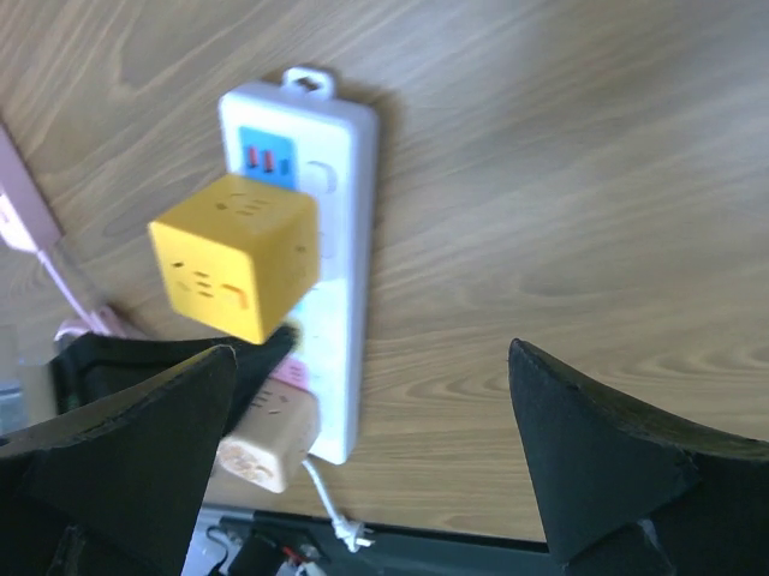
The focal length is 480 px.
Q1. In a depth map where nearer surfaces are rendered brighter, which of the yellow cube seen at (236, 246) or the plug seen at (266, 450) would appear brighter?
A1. the yellow cube

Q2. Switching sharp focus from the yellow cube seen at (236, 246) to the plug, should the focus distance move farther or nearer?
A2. farther

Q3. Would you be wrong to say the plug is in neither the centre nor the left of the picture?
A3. yes

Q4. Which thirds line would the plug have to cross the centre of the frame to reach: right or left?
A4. right

